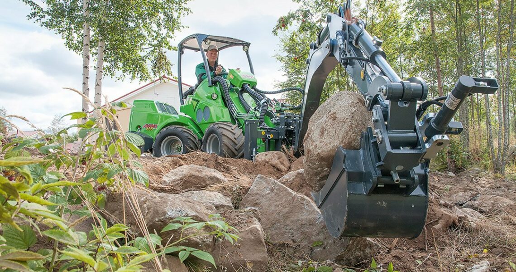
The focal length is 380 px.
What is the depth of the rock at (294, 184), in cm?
361.5
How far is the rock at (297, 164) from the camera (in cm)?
492.6
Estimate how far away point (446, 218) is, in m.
3.307
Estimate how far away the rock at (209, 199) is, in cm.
270.3
